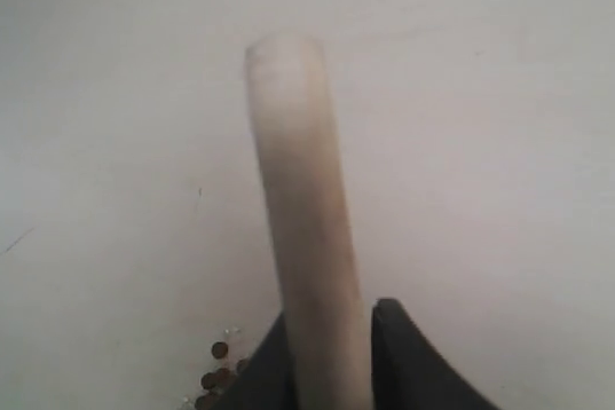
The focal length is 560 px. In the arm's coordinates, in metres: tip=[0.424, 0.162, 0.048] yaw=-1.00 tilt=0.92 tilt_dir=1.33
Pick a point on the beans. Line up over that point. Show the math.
Beans: pixel (214, 373)
Going straight down, the gripper lands at: (495, 345)
Offset right in the picture ≈ -0.139 m
Offset up in the picture ≈ -0.015 m
Picture right, in the arm's axes = (cos(yaw), sin(yaw)) = (cos(-1.00), sin(-1.00)) = (0.540, -0.841)
Picture up, in the arm's axes = (-sin(yaw), cos(yaw)) = (0.841, 0.540)
Move = offset right * picture right + offset up * picture up = -0.139 * (0.540, -0.841) + (-0.015) * (0.841, 0.540) = (-0.088, 0.109) m
New position = tip + move = (0.424, 0.162) + (-0.088, 0.109) = (0.336, 0.271) m
Distance to move = sqrt((-0.088)^2 + 0.109^2) = 0.140 m
Already lined up (within 0.02 m)? 0.140 >= 0.02, so no
